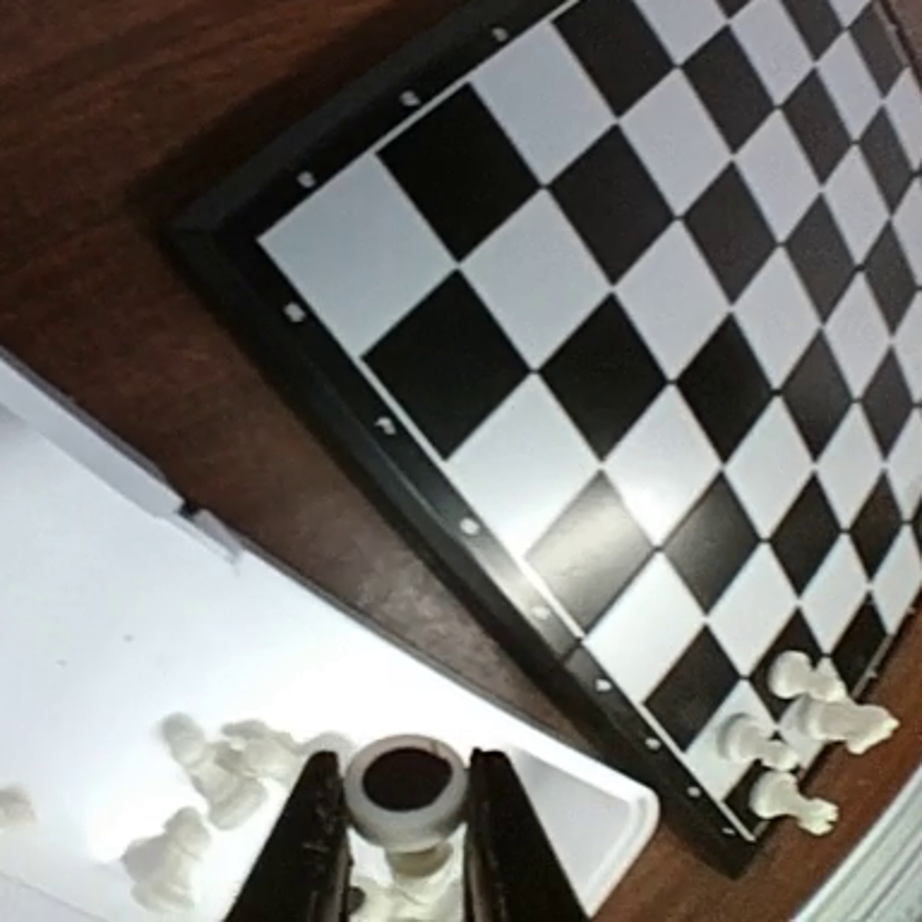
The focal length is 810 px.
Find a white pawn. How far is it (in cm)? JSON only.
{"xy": [774, 795], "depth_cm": 22.6}
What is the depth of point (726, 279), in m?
0.22
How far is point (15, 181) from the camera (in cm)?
15.5
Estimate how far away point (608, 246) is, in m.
0.20
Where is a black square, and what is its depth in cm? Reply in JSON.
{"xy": [450, 363], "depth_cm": 18.0}
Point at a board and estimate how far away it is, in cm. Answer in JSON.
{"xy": [620, 274], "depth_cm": 20.0}
